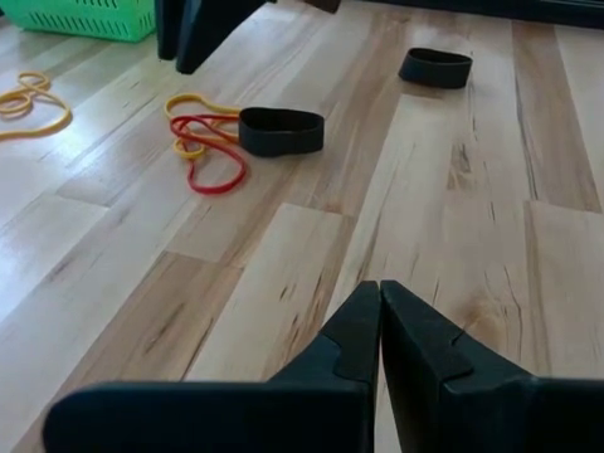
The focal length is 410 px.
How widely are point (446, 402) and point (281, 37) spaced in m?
0.397

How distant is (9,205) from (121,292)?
0.323 feet

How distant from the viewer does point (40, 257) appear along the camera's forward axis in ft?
0.691

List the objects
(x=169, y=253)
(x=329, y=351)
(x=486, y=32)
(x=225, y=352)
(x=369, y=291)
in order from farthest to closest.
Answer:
(x=486, y=32) → (x=169, y=253) → (x=225, y=352) → (x=369, y=291) → (x=329, y=351)

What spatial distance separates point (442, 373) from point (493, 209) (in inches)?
7.28

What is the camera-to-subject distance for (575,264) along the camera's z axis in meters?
0.189

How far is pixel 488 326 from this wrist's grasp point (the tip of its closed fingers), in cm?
8.9

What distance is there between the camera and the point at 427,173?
0.798 feet

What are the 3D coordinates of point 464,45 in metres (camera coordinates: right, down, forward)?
(0.155, -0.172, 0.373)

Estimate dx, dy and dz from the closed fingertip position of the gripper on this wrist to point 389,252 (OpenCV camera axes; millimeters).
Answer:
(22, -7, 94)

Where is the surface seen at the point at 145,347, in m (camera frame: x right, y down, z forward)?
(-0.063, 0.050, 0.173)

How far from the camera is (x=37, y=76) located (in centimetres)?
34.5

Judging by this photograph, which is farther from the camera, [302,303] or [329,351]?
[302,303]

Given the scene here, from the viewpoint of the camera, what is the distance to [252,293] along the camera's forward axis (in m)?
0.189

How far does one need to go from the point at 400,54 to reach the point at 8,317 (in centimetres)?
33.9

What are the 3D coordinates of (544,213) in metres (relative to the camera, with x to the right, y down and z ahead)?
(0.136, -0.007, 0.215)

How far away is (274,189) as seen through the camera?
238 mm

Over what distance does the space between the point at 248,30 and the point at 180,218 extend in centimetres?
25.8

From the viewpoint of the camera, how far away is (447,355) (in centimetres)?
6.4

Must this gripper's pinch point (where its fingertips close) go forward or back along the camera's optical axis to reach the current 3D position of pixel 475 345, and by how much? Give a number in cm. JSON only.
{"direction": "back", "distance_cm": 4.1}

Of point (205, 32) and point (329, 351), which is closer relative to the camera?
point (329, 351)

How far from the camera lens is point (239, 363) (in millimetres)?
165

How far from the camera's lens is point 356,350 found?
6.6cm

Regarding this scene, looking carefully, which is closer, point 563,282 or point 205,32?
point 563,282

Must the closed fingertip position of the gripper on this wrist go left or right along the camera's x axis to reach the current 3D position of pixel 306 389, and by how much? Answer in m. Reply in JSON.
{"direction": "left", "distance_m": 0.021}

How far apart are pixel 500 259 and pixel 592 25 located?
0.368 meters

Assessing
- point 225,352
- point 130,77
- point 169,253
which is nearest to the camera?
point 225,352
